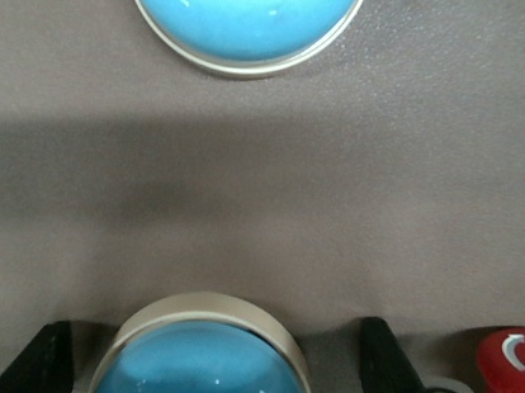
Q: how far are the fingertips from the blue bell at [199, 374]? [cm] about 5 cm
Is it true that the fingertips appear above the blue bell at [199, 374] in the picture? yes
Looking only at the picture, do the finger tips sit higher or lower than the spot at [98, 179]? lower
